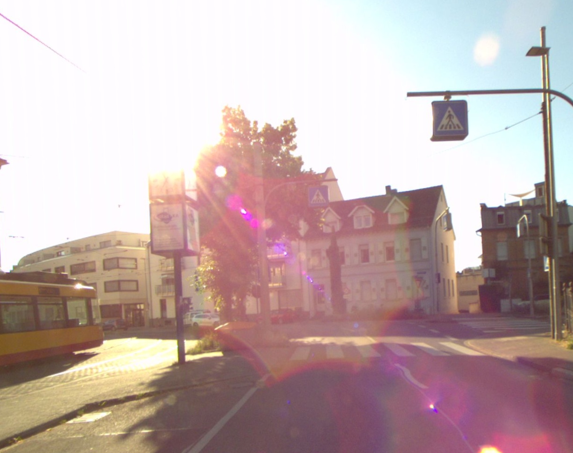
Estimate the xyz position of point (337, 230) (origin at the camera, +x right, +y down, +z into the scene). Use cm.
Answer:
(533, 46, 4267)

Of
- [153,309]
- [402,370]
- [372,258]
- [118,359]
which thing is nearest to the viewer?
[402,370]

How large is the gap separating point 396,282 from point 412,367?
1197 inches

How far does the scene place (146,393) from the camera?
833cm

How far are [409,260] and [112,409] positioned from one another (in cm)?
3495

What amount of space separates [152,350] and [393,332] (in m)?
11.6

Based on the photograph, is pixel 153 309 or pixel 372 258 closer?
pixel 372 258

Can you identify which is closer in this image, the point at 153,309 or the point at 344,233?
the point at 344,233

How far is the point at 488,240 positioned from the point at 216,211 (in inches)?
1169

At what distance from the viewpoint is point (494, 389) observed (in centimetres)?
709

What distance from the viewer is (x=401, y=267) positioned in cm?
3931

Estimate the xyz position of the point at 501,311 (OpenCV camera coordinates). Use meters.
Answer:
(18.99, 7.20, 34.66)

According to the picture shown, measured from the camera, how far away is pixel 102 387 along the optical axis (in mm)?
9514

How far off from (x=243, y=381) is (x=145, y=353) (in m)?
11.4

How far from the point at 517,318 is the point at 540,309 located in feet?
18.5

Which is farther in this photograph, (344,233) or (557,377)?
(344,233)

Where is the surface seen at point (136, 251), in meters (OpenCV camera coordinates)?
(-19.89, 3.83, 61.29)

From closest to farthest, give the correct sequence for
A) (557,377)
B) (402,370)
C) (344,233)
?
(557,377) < (402,370) < (344,233)

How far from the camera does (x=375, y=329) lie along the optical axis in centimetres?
2173

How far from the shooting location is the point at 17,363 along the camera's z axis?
1454cm

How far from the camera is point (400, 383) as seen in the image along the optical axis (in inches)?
315

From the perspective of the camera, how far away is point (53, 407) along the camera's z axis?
7.66m

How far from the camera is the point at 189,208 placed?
12431mm
